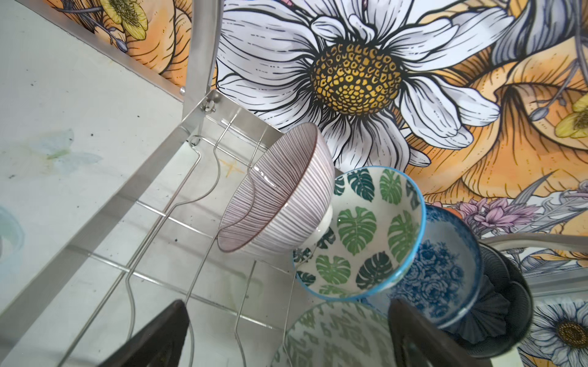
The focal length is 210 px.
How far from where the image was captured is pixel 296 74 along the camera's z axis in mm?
255

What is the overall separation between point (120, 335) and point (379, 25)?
332 mm

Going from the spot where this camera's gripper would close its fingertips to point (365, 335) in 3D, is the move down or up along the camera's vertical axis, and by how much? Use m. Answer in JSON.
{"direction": "down", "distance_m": 0.039}

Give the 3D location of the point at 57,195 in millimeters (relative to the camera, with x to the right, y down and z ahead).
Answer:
(-184, 0, 163)

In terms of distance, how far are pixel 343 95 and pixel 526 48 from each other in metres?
0.167

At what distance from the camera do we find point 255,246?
0.120m

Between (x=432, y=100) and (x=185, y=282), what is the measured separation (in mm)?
318

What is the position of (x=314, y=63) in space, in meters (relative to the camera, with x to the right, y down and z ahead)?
(0.031, -0.144, 0.242)

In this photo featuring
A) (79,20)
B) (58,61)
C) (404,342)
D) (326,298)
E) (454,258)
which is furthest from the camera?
(79,20)

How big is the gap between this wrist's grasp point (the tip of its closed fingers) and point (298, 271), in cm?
9.2

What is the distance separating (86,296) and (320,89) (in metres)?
0.290

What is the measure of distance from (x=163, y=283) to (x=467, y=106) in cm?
35.6

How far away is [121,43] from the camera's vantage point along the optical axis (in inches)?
10.96

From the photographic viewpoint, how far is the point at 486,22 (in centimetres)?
18.8

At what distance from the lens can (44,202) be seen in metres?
0.158

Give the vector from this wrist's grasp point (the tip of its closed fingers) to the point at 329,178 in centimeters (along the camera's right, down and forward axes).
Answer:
(2.8, -6.0, 4.0)

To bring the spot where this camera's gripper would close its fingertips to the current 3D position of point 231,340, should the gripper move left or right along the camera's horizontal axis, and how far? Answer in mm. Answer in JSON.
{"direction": "left", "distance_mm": 46}

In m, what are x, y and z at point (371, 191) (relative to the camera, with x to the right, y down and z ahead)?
(0.083, -0.003, 0.204)

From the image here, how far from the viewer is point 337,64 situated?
0.237 meters

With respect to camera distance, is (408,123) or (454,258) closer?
(454,258)

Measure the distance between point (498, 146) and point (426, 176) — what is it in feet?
0.276

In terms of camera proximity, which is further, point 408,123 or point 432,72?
point 408,123

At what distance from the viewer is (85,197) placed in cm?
17.1

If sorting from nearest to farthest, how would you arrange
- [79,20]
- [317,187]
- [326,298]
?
[317,187] → [326,298] → [79,20]

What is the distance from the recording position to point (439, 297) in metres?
0.184

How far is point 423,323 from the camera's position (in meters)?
0.074

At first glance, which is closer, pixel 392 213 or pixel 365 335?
pixel 365 335
